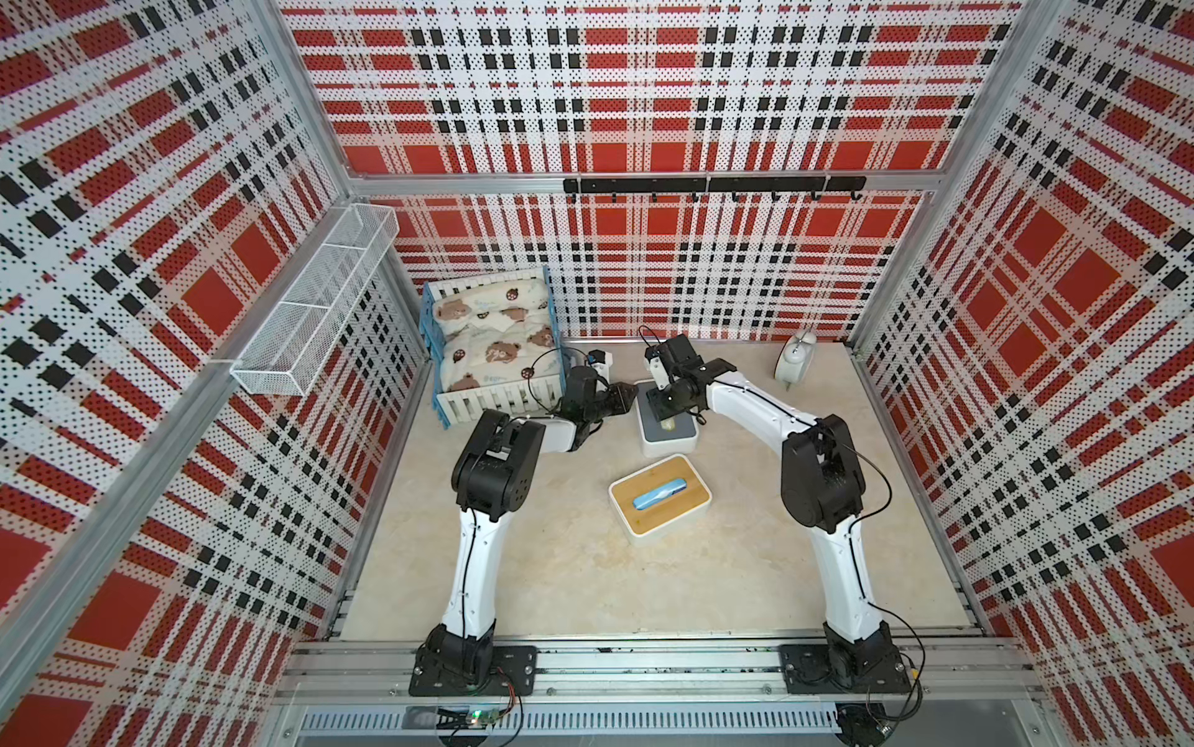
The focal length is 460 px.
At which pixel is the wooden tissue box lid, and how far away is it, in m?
(647, 498), 0.898 m
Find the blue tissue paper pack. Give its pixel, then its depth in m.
(647, 499), 0.898 m
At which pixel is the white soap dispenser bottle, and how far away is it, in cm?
(795, 358), 105.2 cm
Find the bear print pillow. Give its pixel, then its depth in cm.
(502, 332), 114.5 cm
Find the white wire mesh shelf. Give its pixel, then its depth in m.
(285, 360), 0.695 m
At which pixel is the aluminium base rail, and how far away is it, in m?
(589, 692), 0.743 m
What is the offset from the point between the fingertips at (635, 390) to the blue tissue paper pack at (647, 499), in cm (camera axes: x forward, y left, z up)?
-16.4, -2.0, -21.3
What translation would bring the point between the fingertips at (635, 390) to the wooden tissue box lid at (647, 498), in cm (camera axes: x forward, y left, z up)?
-16.3, -1.9, -21.2
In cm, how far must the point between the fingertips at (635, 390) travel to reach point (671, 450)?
16.4
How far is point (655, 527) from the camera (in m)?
0.844
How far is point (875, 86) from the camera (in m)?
0.799
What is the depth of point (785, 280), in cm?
114.0
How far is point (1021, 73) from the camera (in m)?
0.758
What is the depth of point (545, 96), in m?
0.808
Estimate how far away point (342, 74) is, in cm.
77.8
